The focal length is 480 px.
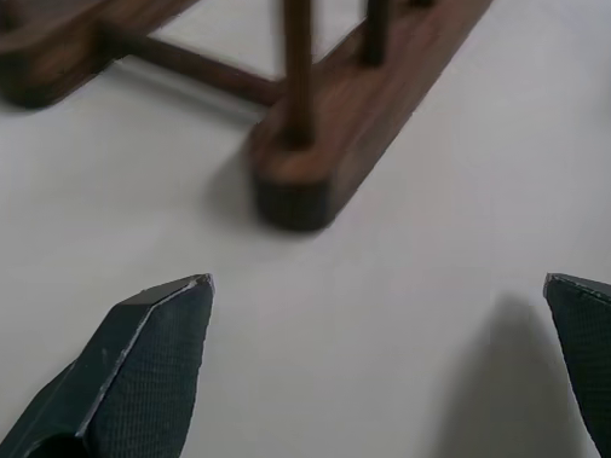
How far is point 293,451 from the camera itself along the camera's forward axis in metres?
0.085

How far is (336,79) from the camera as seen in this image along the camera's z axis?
0.132 m

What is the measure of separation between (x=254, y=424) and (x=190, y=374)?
15 mm

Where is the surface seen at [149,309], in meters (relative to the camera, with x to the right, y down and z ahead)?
(-0.024, 0.013, 0.076)

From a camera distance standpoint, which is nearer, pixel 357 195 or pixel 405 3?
pixel 357 195

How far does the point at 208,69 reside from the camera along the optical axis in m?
0.144

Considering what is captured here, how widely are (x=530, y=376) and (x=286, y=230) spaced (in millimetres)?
64

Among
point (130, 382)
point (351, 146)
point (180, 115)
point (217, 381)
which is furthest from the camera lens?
point (180, 115)

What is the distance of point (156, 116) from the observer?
14.5 centimetres

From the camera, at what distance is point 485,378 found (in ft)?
0.306

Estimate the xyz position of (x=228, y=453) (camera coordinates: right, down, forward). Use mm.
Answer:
(-14, 40, 84)

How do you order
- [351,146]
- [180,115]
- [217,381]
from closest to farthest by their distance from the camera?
[217,381], [351,146], [180,115]

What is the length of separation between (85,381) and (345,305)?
0.186 feet

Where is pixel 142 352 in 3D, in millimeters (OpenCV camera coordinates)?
(-24, 18, 71)

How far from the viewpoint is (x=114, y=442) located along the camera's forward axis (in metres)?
0.061

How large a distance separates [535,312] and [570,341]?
0.66 inches

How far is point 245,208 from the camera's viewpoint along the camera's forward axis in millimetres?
122

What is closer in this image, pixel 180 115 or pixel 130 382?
pixel 130 382

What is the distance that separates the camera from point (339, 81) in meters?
0.131

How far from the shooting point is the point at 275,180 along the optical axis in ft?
0.357

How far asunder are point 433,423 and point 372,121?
0.238 feet

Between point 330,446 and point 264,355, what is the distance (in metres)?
0.022

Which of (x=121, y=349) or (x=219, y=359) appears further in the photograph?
(x=219, y=359)
